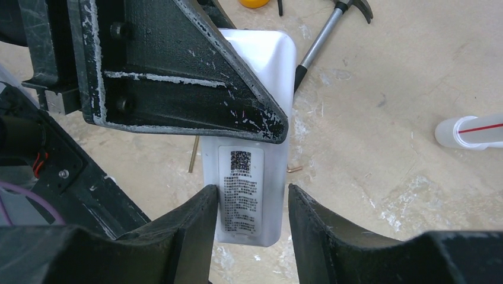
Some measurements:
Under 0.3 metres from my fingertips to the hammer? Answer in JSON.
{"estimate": true}
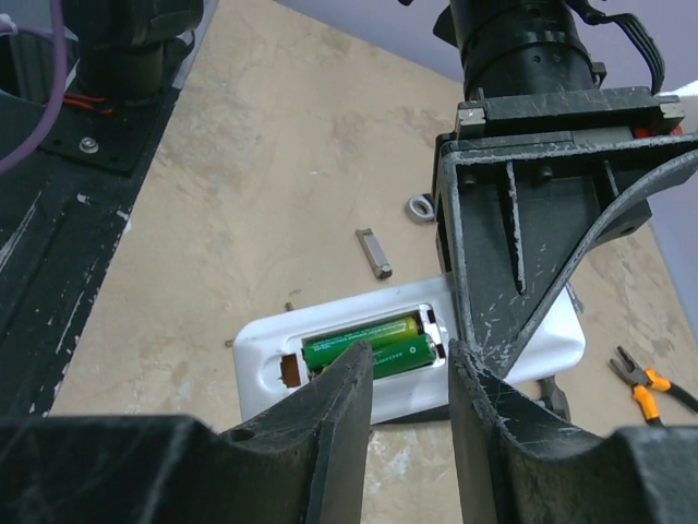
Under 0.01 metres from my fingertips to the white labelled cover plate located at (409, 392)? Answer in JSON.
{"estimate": false}
